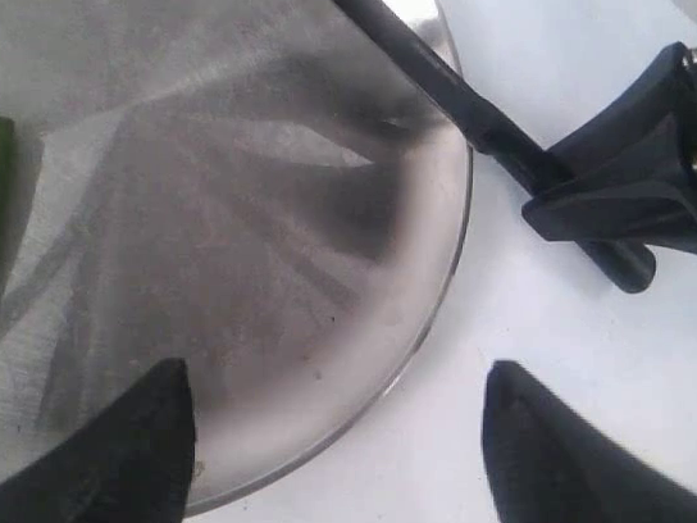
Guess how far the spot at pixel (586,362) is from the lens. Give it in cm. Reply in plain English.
About 27.8cm.
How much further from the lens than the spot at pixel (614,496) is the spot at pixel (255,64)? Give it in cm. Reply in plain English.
The spot at pixel (255,64) is 15.5cm farther back.
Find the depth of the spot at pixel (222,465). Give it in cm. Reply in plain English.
Roughly 19.9cm from the viewpoint.
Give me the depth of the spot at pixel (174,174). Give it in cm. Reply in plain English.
It's roughly 21.0cm from the lens.
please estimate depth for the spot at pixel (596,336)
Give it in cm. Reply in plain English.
28.3cm or so.
